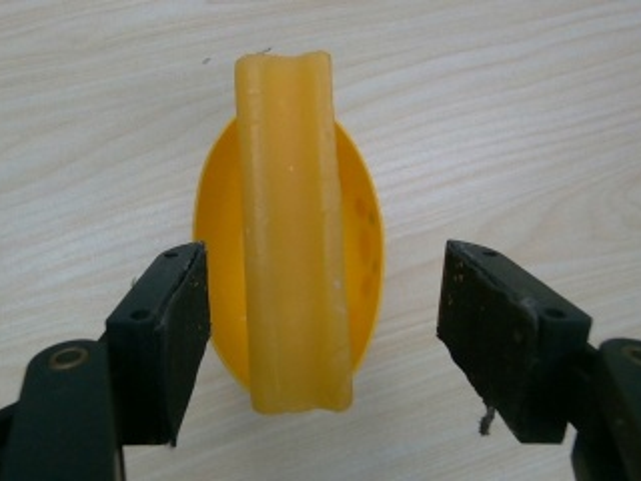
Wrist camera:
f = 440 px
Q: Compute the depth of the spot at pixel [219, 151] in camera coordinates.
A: 6.7 in
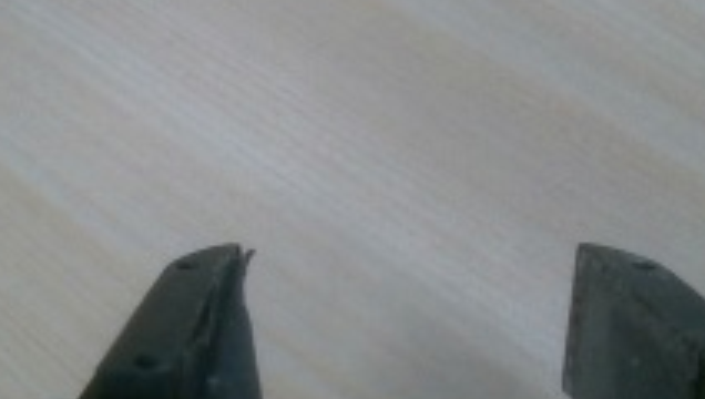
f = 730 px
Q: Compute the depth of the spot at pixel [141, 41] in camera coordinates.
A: 7.2 in
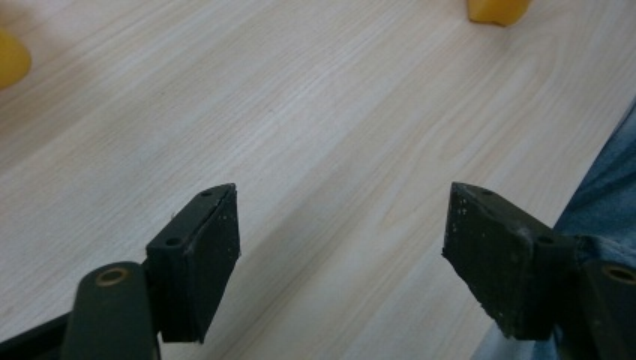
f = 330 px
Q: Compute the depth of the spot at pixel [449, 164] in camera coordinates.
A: 6.7 in
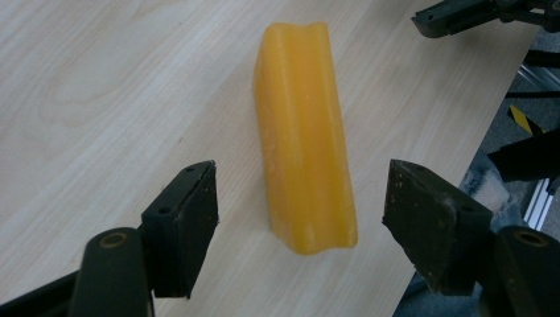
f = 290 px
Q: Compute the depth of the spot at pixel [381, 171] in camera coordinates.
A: 8.8 in
